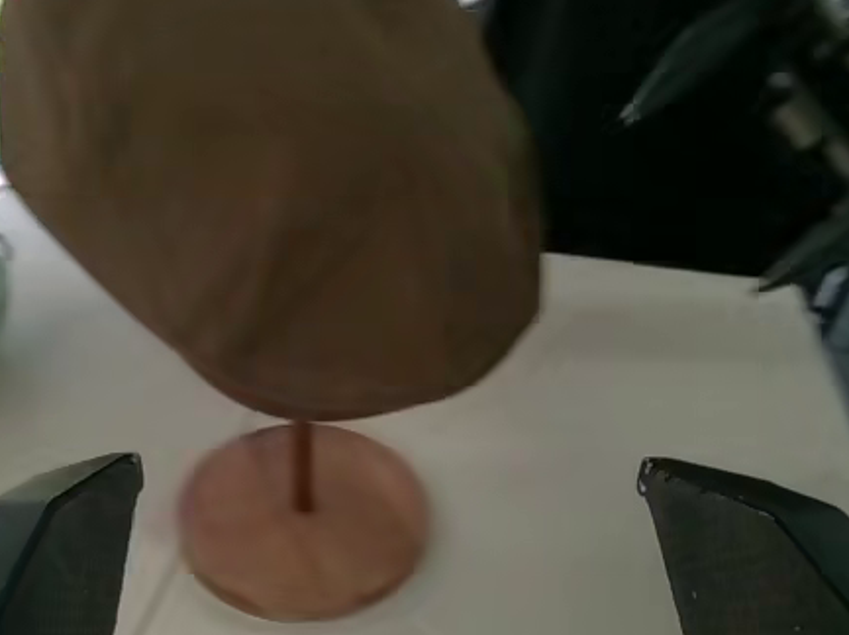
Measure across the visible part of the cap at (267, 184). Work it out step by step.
Physical size ≈ 18.9 cm
Opposite edges: (10, 184), (534, 184)
Apparent size = 534 − 10 = 524 px
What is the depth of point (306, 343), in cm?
26.7
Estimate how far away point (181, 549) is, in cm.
41.1
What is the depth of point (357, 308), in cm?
26.4
